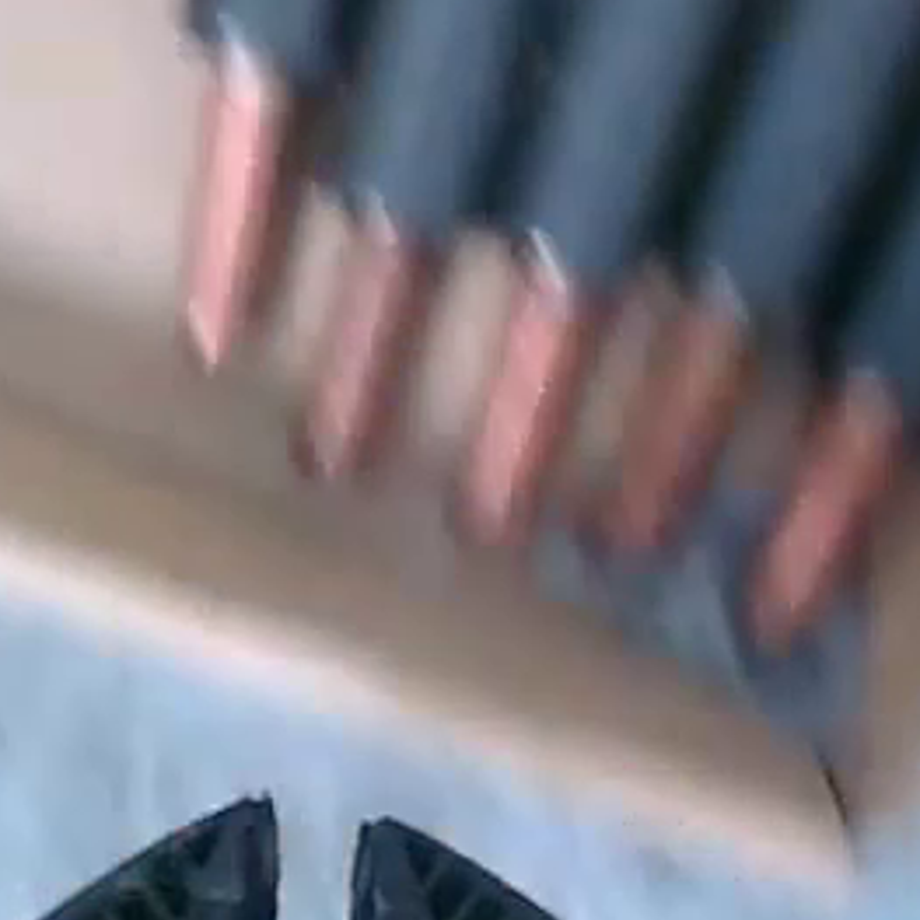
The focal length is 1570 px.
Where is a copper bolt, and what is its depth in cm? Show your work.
Location: (855, 453)
Opposite edges: (762, 644), (884, 388)
Span in pixels = √((884 − 762)² + (644 − 388)²) = 284 px
Actual span ≈ 3.4 cm
Distance = focal length × actual span / span in pixels = 1570 × 3.4 / 284 = 18.8 cm
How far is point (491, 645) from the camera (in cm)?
18.5
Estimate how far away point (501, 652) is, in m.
0.185
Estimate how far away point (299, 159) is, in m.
0.186
